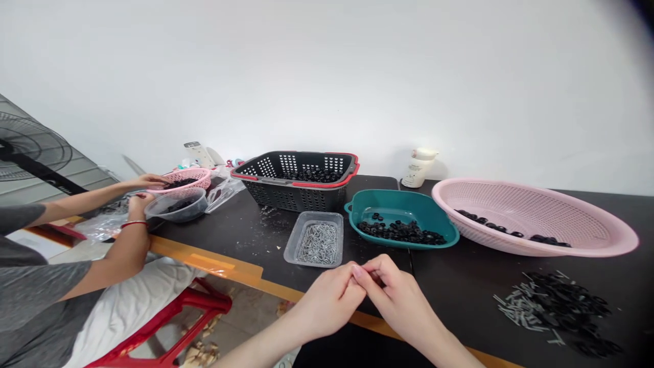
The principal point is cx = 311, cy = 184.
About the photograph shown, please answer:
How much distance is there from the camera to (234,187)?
660mm

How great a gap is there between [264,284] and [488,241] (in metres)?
0.48

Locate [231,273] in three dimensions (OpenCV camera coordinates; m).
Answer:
(-0.178, 0.264, 0.363)

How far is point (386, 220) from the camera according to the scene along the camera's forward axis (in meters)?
0.46

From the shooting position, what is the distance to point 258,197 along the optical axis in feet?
1.78

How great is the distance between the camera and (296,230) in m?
0.39

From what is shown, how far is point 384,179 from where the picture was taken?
2.239 ft

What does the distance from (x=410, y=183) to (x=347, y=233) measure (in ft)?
1.17

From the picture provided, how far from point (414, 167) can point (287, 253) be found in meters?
0.52

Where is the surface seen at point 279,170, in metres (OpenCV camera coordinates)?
(-0.134, -0.076, 0.683)

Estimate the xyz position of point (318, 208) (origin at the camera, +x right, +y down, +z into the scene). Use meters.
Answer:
(0.021, 0.092, 0.469)

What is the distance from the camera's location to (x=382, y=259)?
209mm

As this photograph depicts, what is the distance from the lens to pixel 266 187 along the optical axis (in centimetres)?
47.9

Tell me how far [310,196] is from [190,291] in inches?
40.39

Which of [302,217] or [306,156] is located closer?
[302,217]

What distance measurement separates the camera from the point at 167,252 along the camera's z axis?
1.443 feet

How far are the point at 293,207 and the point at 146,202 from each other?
1.632 ft

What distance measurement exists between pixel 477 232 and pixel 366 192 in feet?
0.83

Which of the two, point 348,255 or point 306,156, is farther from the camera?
point 306,156

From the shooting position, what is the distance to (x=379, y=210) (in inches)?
19.20
